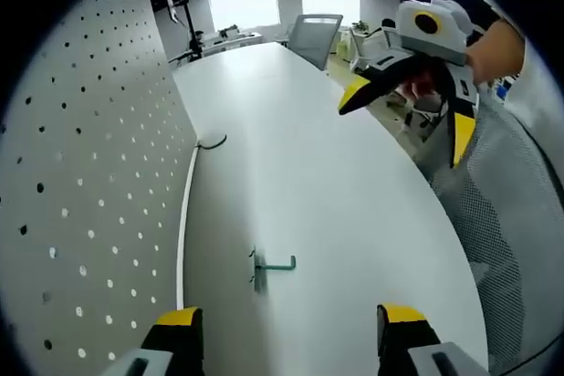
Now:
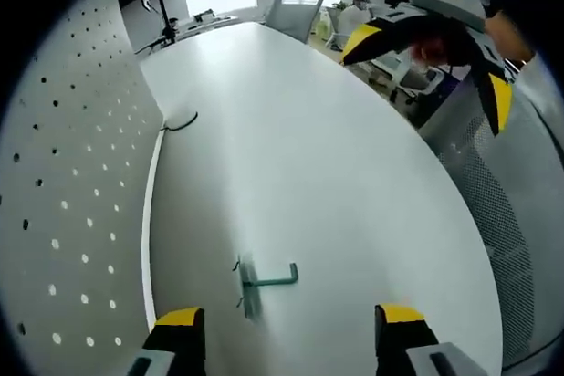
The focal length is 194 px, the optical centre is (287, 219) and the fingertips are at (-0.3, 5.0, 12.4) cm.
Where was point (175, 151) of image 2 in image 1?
[207, 168]
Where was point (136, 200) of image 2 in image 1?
[172, 209]
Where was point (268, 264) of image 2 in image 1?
[276, 253]
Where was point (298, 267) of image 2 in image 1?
[297, 259]
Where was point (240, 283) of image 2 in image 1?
[253, 266]
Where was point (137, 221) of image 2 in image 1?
[173, 229]
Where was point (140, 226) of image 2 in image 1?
[176, 234]
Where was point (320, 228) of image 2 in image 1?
[318, 231]
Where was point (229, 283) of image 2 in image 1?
[245, 266]
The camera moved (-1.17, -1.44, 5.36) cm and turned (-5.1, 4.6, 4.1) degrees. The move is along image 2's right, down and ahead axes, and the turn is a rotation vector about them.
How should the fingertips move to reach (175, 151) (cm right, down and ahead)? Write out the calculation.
In image 1: (207, 168)
Lens distortion: too large to triangulate
Depth by eye: about 20.3 cm
Right of the camera: about -14.1 cm
Down from the camera: about -8.5 cm
From the fingertips = (right, down, depth) - fingertips = (-14.1, -8.5, 20.3) - (-0.3, 5.0, 12.4) = (-13.8, -13.5, 7.9) cm
Would the fingertips close on that exact spot? no
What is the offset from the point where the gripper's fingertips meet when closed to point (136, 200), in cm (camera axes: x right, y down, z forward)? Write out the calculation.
In image 1: (172, 209)
Lens distortion: too large to triangulate
Depth by eye: about 14.5 cm
Right of the camera: about -14.7 cm
Down from the camera: about -1.8 cm
From the fingertips = (right, down, depth) - fingertips = (-14.7, -1.8, 14.5) - (-0.3, 5.0, 12.4) = (-14.4, -6.8, 2.1) cm
Would the fingertips close on that exact spot? no
